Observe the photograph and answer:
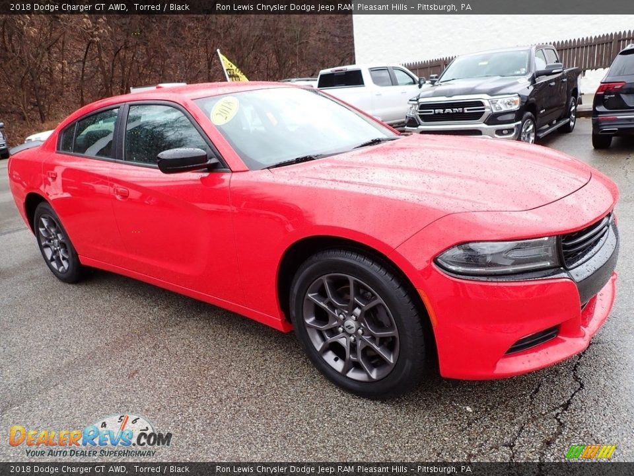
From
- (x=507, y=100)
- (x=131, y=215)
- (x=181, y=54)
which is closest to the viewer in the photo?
(x=131, y=215)

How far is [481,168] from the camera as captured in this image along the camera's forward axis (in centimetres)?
258

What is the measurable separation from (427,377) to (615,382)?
0.90 metres

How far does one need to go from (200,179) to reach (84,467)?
5.10 feet

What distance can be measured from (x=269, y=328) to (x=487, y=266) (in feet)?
5.70

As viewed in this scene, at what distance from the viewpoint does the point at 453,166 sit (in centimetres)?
261

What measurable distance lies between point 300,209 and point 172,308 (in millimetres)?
1815

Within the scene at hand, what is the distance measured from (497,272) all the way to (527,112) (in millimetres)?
6737

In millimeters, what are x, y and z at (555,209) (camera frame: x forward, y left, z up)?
(2191, -1045, 123)

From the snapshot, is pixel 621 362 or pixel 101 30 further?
pixel 101 30

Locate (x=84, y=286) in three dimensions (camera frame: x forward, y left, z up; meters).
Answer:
(4.41, 2.06, -0.43)

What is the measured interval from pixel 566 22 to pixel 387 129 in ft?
66.7

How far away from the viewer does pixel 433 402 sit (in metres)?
2.46

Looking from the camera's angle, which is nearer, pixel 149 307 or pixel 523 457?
pixel 523 457

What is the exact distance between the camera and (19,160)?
15.0ft

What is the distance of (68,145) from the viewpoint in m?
4.10

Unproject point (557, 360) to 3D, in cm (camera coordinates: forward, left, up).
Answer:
(213, -102, -52)

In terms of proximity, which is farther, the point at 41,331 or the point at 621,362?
the point at 41,331

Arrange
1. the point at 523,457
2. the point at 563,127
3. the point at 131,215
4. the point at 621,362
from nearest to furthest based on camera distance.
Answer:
the point at 523,457
the point at 621,362
the point at 131,215
the point at 563,127

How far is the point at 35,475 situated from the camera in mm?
2240

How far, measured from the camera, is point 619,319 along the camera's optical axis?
9.92ft

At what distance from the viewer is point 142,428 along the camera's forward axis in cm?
246

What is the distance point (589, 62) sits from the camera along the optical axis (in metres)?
17.5
